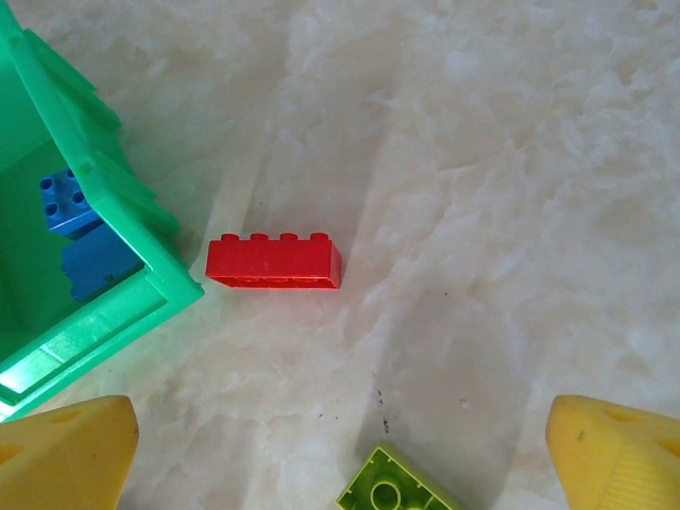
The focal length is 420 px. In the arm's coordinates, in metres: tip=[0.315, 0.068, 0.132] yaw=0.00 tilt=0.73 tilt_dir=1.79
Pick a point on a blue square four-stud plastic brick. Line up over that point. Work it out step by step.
Blue square four-stud plastic brick: at (71, 218)
Spot straight below the gripper: (387, 391)
Error right in the image ≈ -0.158 m
Error up in the image ≈ 0.087 m
Image right, in the arm's axes = (cos(yaw), sin(yaw)) = (cos(0.00), sin(0.00)) = (1.000, 0.000)
Image up, in the arm's axes = (-sin(yaw), cos(yaw)) = (0.000, 1.000)
Move = error right · image right + error up · image up = -0.158 · (1.000, 0.000) + 0.087 · (0.000, 1.000) = (-0.158, 0.087) m
Target = tip + move = (0.315, 0.068) + (-0.158, 0.087) = (0.157, 0.155) m
Length of the move = √((-0.158)² + 0.087²) = 0.180 m
Already lined up (within 0.02 m)? 0.180 ≥ 0.02, so no
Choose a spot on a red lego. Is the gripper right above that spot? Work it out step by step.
Red lego: at (256, 262)
Spot straight below the gripper: (387, 391)
Error right in the image ≈ -0.059 m
Error up in the image ≈ 0.061 m
Image right, in the arm's axes = (cos(yaw), sin(yaw)) = (cos(0.00), sin(0.00)) = (1.000, 0.000)
Image up, in the arm's axes = (-sin(yaw), cos(yaw)) = (0.000, 1.000)
Move = error right · image right + error up · image up = -0.059 · (1.000, 0.000) + 0.061 · (0.000, 1.000) = (-0.059, 0.061) m
Target = tip + move = (0.315, 0.068) + (-0.059, 0.061) = (0.256, 0.129) m
Length of the move = √((-0.059)² + 0.061²) = 0.085 m
Lined up (within 0.02 m)? 0.085 ≥ 0.02, so no
